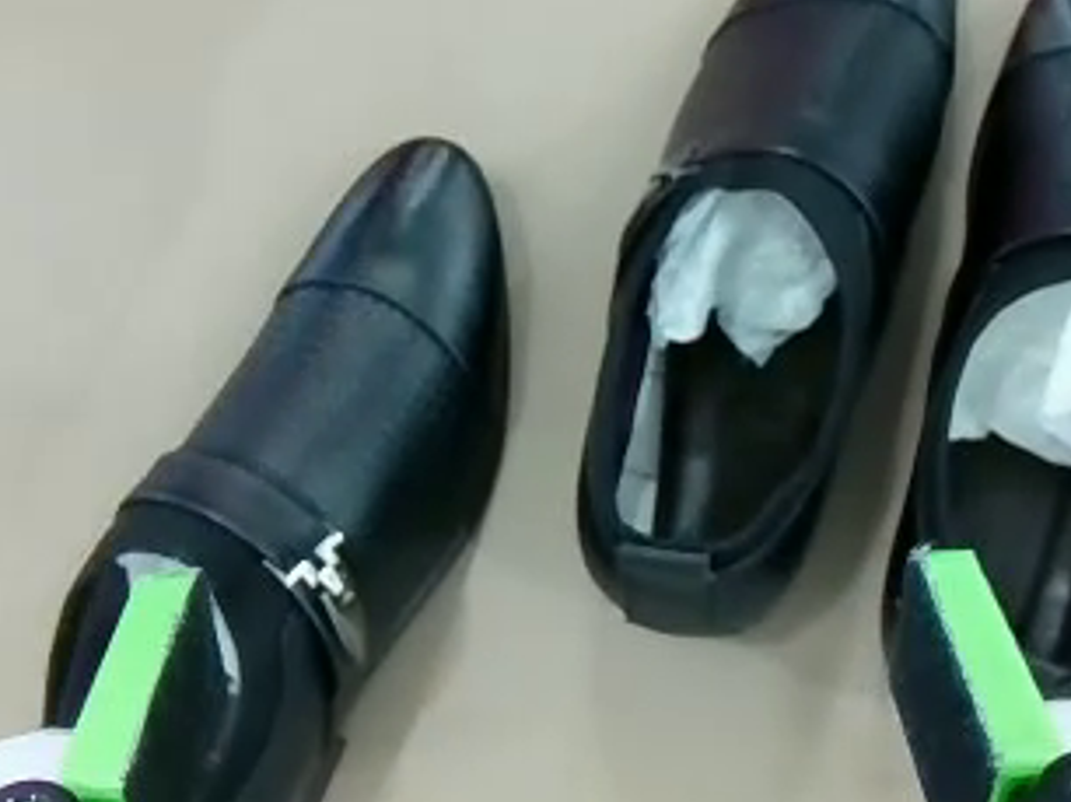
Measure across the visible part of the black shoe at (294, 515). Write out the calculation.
True size ≈ 9.1 cm
Edge pixels: (176, 448), (428, 592)
Size in pixels = √((428 - 176)² + (592 - 448)²) = 290 px
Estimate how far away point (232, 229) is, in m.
0.476
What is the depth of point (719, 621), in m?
0.326
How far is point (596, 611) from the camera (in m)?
0.400
